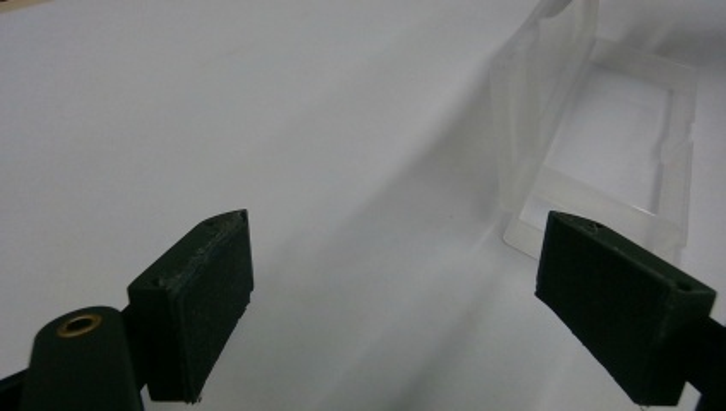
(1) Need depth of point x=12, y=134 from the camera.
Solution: roughly 21.3cm
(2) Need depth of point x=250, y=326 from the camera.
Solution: roughly 15.5cm
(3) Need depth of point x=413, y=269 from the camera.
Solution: roughly 17.5cm
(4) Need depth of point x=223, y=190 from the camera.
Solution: roughly 19.7cm
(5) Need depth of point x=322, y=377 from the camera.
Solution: roughly 14.4cm
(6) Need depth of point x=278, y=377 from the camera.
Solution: roughly 14.3cm
